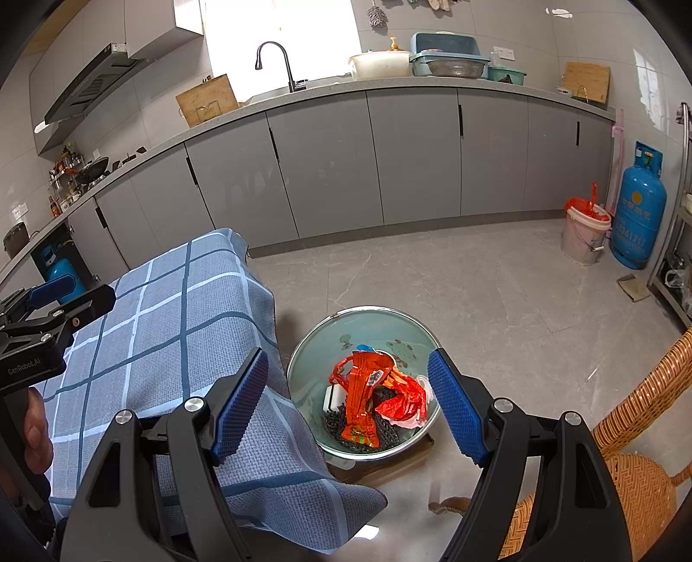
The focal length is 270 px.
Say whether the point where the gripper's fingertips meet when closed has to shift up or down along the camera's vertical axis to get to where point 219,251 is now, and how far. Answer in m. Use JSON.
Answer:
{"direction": "up", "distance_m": 0.099}

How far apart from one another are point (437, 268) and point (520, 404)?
657 millimetres

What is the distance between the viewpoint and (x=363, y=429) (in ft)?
1.235

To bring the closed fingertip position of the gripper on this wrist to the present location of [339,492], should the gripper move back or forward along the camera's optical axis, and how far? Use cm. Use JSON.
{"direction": "forward", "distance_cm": 5.1}

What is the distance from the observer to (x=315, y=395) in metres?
0.416

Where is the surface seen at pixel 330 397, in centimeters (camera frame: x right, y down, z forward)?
(-2.7, 19.1, 42.2)

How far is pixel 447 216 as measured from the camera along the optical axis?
4.110 ft

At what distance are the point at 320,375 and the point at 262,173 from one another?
3.231 ft

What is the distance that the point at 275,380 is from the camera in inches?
11.52

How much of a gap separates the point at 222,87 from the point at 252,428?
164.9cm

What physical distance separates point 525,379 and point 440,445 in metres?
0.334

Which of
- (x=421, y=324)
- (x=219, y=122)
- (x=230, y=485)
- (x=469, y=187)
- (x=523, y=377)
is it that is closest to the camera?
(x=230, y=485)

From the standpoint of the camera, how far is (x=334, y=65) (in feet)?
3.904

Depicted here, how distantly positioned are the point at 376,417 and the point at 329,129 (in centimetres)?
105.3

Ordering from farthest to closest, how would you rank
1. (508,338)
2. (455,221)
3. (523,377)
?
1. (455,221)
2. (508,338)
3. (523,377)

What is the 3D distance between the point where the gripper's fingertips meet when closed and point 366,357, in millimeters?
302

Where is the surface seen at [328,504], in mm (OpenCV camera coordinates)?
(-16, 187, 169)

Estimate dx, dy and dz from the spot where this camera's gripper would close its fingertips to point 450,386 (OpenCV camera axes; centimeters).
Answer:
(3.7, 0.1, -4.1)

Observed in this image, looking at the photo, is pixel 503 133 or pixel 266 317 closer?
pixel 266 317

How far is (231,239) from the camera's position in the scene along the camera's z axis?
1.870 feet

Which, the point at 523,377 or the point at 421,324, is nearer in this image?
the point at 421,324

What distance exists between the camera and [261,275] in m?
1.264

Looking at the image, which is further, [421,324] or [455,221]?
[455,221]

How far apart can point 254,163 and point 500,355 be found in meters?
1.219

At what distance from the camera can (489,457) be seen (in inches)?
2.16

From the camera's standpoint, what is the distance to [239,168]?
106.4 cm

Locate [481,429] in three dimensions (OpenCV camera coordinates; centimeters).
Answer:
(4.0, 4.3, 6.3)
